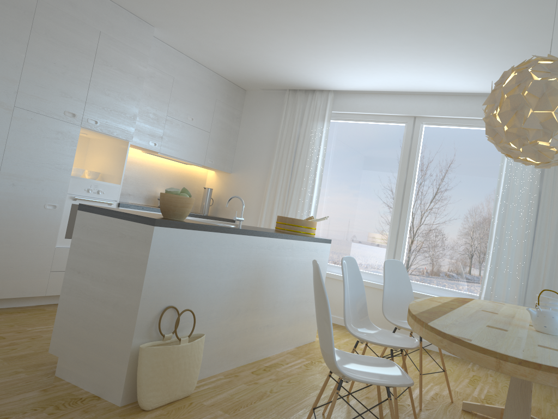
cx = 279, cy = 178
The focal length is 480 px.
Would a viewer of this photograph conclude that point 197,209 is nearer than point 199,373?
No

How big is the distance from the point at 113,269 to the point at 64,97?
201 cm

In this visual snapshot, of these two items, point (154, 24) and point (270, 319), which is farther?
point (154, 24)

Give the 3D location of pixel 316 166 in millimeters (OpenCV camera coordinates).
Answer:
(454, -150, 5860)

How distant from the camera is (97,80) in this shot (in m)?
4.23

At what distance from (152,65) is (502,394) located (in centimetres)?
439

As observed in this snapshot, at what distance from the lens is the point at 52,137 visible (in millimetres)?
3917

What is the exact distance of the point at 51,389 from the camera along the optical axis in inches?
97.3

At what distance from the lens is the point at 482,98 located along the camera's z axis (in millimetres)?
5104

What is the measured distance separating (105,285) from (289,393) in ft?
4.34

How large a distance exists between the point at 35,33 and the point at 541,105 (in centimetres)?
352

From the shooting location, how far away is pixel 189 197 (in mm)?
2804

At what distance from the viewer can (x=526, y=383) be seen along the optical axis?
79.5 inches

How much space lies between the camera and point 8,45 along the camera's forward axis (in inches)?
139

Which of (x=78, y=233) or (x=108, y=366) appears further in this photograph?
(x=78, y=233)

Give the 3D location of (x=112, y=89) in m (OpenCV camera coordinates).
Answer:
(-1.51, -0.82, 4.39)

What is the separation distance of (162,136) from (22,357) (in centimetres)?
289

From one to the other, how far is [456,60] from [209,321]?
307 centimetres

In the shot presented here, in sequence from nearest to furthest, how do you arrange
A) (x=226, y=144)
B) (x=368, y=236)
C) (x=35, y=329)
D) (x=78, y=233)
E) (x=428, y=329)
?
(x=428, y=329) → (x=78, y=233) → (x=35, y=329) → (x=368, y=236) → (x=226, y=144)

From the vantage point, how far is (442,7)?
11.1ft

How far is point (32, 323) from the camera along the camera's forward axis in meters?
3.53

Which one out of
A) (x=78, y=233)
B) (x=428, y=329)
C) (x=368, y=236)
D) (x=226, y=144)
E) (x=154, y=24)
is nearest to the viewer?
(x=428, y=329)

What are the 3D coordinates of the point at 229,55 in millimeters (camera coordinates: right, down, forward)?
(-533, -1335, 5211)
